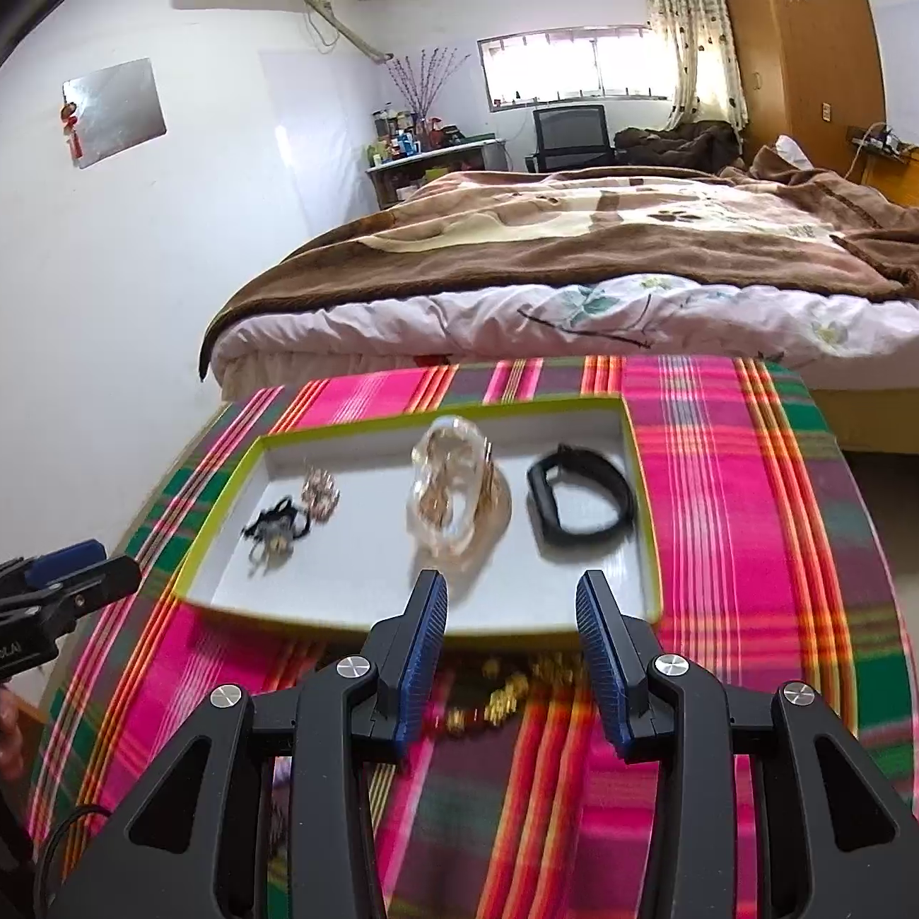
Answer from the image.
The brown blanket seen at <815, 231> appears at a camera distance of 0.796 metres.
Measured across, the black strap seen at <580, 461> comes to 0.053 metres.
